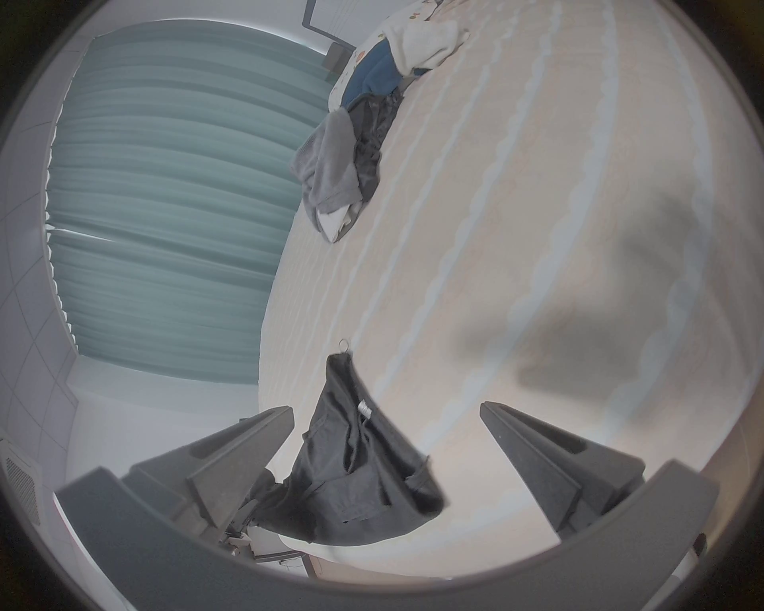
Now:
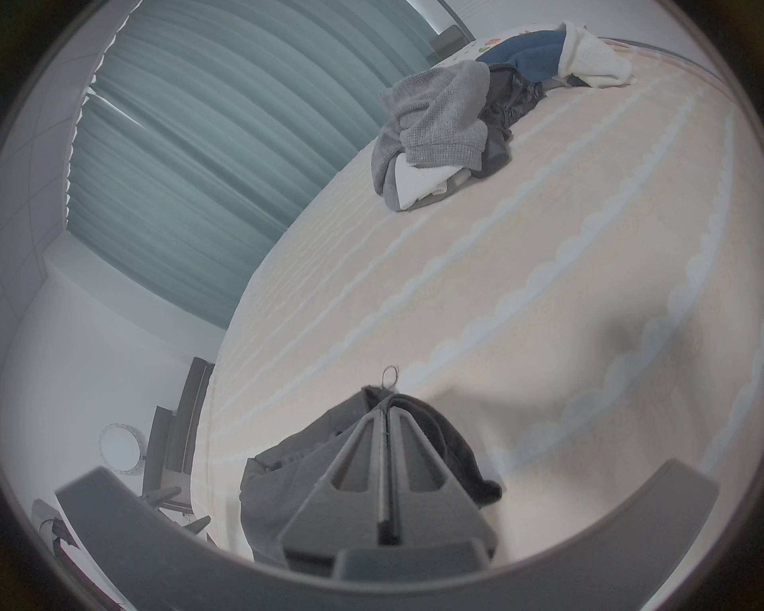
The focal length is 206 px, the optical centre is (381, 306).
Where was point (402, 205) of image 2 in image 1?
[332, 240]
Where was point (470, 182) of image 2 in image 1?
[363, 207]
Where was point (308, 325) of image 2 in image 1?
[307, 341]
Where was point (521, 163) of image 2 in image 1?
[384, 180]
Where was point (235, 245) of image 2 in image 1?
[236, 308]
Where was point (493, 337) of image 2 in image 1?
[379, 301]
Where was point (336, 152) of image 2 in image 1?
[289, 196]
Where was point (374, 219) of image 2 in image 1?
[323, 253]
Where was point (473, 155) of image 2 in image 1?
[351, 194]
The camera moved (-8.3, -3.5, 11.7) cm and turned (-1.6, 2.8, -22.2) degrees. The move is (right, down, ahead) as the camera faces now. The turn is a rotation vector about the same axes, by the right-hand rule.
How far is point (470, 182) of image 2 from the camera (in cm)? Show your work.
Match in image 1: (363, 207)
Lens distortion: too large to triangulate
Depth ≈ 20.6 cm
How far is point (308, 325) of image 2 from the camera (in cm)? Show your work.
Match in image 1: (307, 341)
Lens distortion: small
Corrected for the turn = (307, 341) rotated by (1.6, -2.8, 22.2) degrees = (289, 303)
Shift in y = 303 − 325 = -22 px
Pixels from centre = 303 − 306 = -3 px
Depth = (focal length × move down − pixels from centre × move ahead) ÷ shift = (206 × (-3.5) − (-3) × 11.7) ÷ (-22) = (-721 − (-35.1)) ÷ (-22) = -685.9 ÷ (-22) = 31.2 cm
